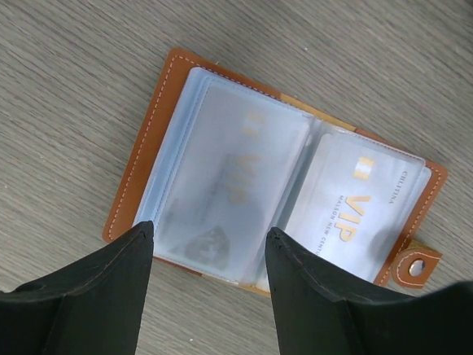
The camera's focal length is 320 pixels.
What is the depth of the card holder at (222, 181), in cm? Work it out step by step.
Real span ≈ 16.5 cm
Opposite edges: (136, 142), (439, 256)
Span in pixels = sqrt((439 - 136)^2 + (256 - 142)^2) = 324 px
Distance from the camera = focal length * real span / span in pixels = 320 * 16.5 / 324 = 16.3 cm
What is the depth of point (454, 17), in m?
0.16
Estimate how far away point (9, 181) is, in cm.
16.4
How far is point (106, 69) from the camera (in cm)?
15.4
